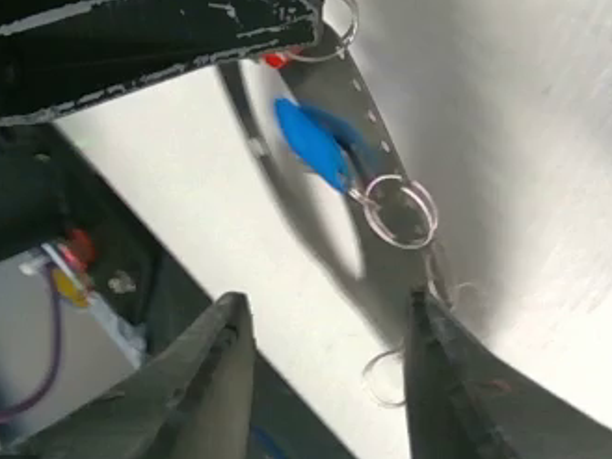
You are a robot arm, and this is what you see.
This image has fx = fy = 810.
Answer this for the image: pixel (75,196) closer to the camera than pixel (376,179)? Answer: No
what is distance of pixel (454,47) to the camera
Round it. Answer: 25 centimetres
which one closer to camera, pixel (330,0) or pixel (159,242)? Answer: Pixel (330,0)
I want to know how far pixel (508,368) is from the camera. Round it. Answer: 10 centimetres
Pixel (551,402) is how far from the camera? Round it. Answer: 9 centimetres
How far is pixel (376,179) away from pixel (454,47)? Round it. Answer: 6 centimetres
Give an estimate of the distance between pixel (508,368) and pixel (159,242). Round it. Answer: 36 centimetres
